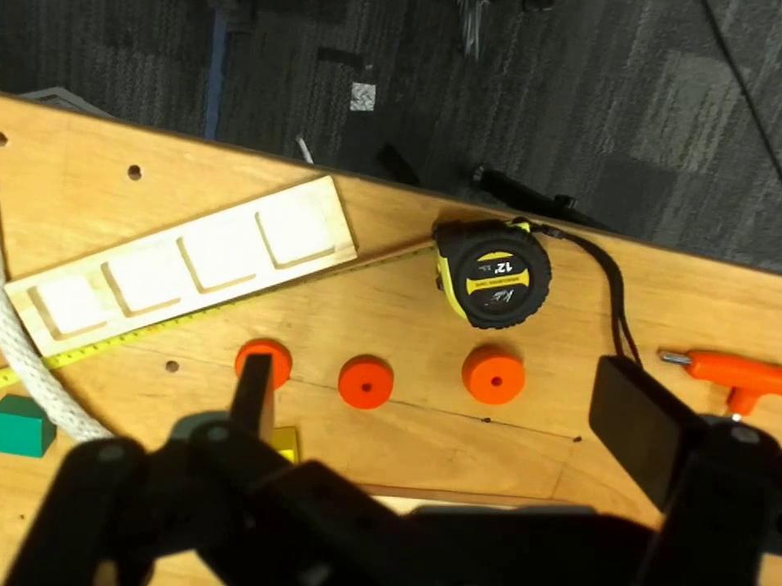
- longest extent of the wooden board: 21.3 cm
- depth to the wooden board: 37.3 cm
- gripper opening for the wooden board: 5.5 cm
